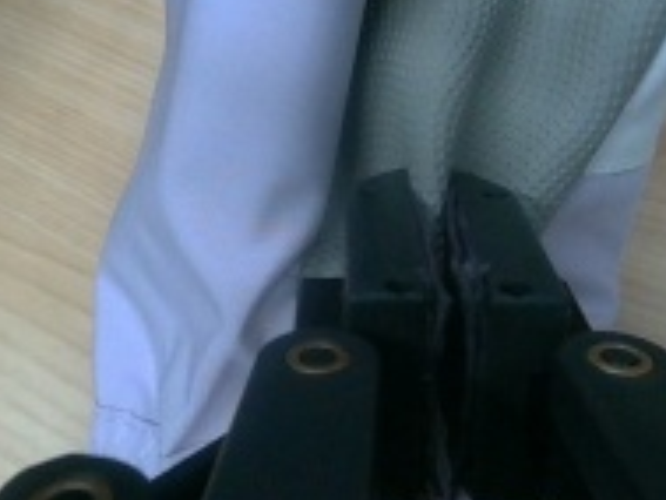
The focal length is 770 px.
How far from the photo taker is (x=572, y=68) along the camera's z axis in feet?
0.41

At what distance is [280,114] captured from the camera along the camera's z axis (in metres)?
0.11

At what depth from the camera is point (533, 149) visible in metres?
0.13

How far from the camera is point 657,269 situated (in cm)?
18.1

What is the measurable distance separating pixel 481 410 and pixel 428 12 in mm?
70

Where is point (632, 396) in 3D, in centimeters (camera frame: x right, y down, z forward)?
(2.6, 1.3, 6.7)

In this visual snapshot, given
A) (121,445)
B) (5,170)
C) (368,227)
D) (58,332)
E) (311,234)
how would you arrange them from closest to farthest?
(368,227) → (311,234) → (121,445) → (58,332) → (5,170)

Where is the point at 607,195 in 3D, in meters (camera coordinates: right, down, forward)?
(0.058, -0.012, 0.158)

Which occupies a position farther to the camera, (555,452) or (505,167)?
(505,167)

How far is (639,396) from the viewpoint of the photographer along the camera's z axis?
0.218ft

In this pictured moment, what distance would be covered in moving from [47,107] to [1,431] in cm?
9.5

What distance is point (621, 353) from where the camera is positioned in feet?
0.24

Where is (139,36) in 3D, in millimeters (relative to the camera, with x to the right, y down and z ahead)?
(-60, -66, 234)

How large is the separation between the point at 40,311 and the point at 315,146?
0.420 feet

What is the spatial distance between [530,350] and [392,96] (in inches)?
2.32

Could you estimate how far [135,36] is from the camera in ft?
0.77

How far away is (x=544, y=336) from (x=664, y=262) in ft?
0.39

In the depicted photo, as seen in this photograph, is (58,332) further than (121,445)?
Yes

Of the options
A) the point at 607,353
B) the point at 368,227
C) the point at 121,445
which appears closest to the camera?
the point at 607,353

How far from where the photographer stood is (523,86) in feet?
0.42

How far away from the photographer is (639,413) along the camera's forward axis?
0.06 m

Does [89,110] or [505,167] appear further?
[89,110]

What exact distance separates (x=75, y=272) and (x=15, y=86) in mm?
68
